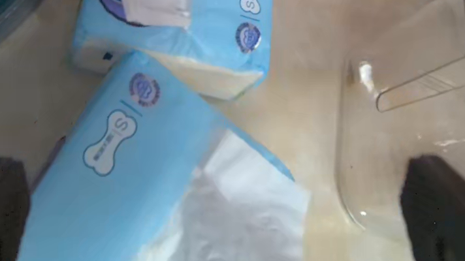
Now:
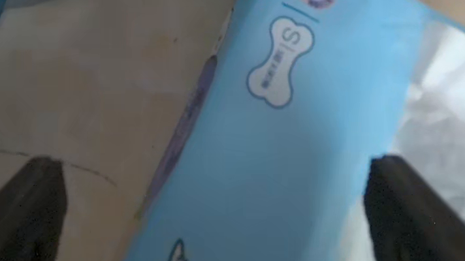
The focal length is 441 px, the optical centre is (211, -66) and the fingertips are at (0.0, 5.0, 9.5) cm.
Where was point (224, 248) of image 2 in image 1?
out of view
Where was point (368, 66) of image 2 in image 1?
[169, 151]
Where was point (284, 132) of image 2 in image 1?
[102, 193]
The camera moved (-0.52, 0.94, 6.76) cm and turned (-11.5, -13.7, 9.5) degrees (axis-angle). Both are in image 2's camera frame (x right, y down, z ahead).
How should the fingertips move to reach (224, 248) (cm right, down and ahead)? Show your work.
Same point in image 1: out of view, so can't triangulate
Depth ≈ 10.5 cm
Right of the camera ≈ 0.3 cm
Down from the camera ≈ 7.0 cm
From the fingertips = (right, down, depth) - fingertips = (0.3, 7.0, 10.5) - (0.0, 5.0, 9.5) = (0.3, 2.0, 1.0) cm
If I closed now, would that point be between the fingertips? no
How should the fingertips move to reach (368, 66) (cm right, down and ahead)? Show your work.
Same point in image 1: (169, 151)
Lens distortion: small
Corrected for the turn = (169, 151) rotated by (11.5, 13.7, -9.5) degrees = (301, 47)
Shift in x = 301 - 368 = -67 px
Pixels from centre = 301 - 211 = 90 px
Depth = (focal length · move right - pixels from centre · move ahead) / shift = (441 · (-0.52) - 90 · 6.76) / (-67) = (-229.32 - 608.4) / (-67) = -837.72 / (-67) = 12.5 cm
Right of the camera ≈ 4.4 cm
Down from the camera ≈ 3.5 cm
From the fingertips = (right, down, depth) - fingertips = (4.4, 3.5, 12.5) - (0.0, 5.0, 9.5) = (4.4, -1.5, 3.0) cm
If I closed now, would that point be between the fingertips? no
